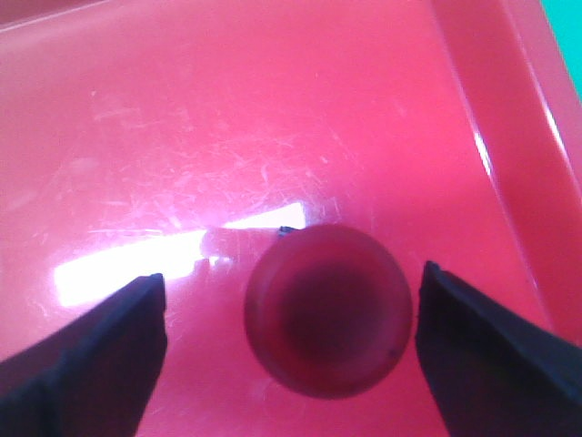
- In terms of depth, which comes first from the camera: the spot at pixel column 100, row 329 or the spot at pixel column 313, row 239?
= spot at pixel column 100, row 329
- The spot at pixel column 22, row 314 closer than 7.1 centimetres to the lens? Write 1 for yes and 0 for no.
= 0
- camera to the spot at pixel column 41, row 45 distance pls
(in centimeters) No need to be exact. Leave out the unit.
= 17
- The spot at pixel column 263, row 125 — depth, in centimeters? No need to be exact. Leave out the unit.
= 18
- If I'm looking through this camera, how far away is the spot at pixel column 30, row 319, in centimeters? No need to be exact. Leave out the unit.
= 16
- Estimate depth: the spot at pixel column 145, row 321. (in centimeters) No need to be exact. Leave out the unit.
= 10
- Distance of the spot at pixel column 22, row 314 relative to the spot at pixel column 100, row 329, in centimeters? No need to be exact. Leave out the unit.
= 10
